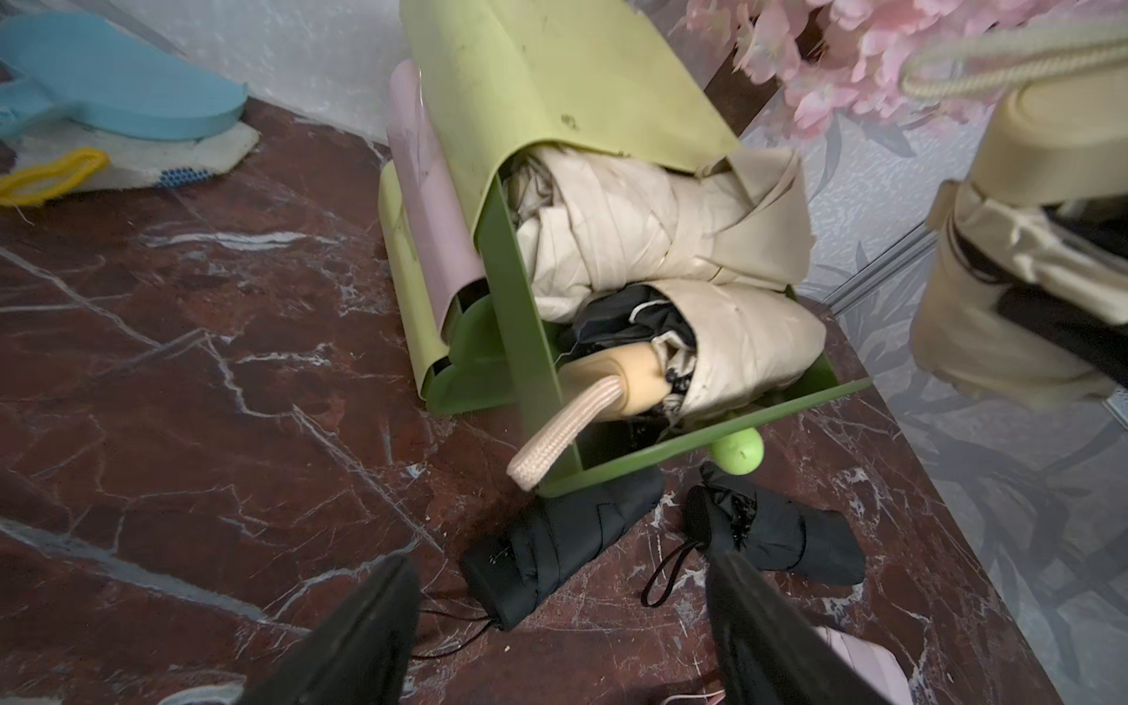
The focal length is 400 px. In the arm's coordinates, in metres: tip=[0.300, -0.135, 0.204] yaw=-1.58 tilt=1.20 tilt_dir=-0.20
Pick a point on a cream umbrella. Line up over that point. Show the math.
Cream umbrella: at (977, 330)
Spot straight below the gripper: (416, 647)
Gap right in the image ~ 0.155 m
Gap up in the image ~ 0.084 m
Image right, in the arm's axes = (cos(yaw), sin(yaw)) = (cos(-1.58), sin(-1.58)) = (-0.009, -1.000)
Image up, in the arm's axes = (-sin(yaw), cos(yaw)) = (1.000, -0.009)
Move = gap right * image right + gap up * image up = 0.155 * (-0.009, -1.000) + 0.084 * (1.000, -0.009) = (0.083, -0.156) m
Goal = tip + move = (0.300, -0.135) + (0.083, -0.156) = (0.383, -0.291) m
Distance to move = sqrt(0.083**2 + (-0.156)**2) = 0.177 m
Lined up before moving (within 0.02 m)? 0.177 >= 0.02, so no
